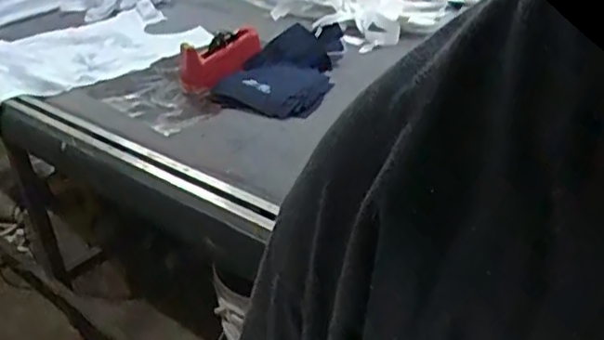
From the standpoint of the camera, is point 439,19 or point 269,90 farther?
point 439,19

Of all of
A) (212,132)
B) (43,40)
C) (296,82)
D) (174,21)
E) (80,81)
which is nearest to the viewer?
(212,132)

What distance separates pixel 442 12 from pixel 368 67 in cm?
35.5

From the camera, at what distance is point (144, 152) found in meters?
1.180

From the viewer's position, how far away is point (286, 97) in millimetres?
1359

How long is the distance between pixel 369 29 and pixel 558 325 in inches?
62.47

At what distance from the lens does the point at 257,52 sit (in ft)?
4.958

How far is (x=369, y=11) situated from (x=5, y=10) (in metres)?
1.048

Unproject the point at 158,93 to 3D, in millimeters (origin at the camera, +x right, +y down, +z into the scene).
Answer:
(-340, -182, 1487)

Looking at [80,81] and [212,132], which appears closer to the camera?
[212,132]

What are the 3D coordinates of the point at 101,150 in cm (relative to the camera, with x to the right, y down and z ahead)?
(-36.8, -3.7, 115.3)

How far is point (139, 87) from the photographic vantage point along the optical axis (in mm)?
1531

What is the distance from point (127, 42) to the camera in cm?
182.6

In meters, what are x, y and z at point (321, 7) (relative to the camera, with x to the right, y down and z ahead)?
(0.057, -0.488, 1.889)

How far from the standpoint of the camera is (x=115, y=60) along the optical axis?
1722mm

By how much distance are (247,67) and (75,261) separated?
0.829m

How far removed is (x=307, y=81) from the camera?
54.83 inches

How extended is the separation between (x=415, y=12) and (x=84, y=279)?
119.3 centimetres

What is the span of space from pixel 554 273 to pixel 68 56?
1687 mm

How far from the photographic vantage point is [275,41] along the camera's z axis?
61.76 inches

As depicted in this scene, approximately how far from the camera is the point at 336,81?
1.456 meters

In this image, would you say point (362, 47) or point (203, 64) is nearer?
point (203, 64)

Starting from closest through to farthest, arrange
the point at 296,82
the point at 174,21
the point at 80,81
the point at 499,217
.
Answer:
the point at 499,217
the point at 296,82
the point at 80,81
the point at 174,21
